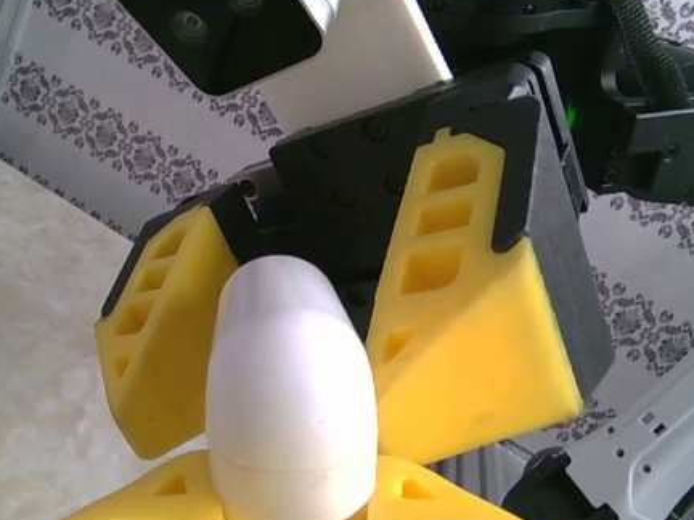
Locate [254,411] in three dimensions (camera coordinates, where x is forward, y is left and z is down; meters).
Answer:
(0.071, 0.011, 0.017)

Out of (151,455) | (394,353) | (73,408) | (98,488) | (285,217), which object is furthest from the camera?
(73,408)

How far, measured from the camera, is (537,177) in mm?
111

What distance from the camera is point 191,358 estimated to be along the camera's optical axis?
0.147 m

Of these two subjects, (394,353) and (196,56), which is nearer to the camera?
(394,353)

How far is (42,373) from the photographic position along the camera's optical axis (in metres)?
0.477

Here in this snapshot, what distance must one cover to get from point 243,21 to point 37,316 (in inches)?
18.56

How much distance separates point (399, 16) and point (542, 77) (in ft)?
0.117

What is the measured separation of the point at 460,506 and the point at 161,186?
2.532 feet

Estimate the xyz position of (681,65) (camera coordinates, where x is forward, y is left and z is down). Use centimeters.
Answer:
(23.0, -11.6, -6.8)

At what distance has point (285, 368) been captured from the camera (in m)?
0.073

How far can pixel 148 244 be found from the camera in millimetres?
167

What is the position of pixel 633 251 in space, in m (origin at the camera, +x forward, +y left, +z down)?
(0.720, -0.313, -0.010)

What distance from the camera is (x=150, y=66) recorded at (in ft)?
2.481

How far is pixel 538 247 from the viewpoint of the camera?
0.341 ft

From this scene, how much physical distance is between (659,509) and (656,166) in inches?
11.42

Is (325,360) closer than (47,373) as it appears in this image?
Yes

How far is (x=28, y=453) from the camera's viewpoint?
40.7cm

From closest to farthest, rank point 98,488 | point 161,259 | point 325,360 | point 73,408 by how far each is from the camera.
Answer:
point 325,360 → point 161,259 → point 98,488 → point 73,408

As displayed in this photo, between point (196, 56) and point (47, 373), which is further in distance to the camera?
point (47, 373)

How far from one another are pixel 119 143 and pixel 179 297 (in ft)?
2.323

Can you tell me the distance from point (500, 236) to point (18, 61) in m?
0.853

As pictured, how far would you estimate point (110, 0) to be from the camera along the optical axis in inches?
29.26
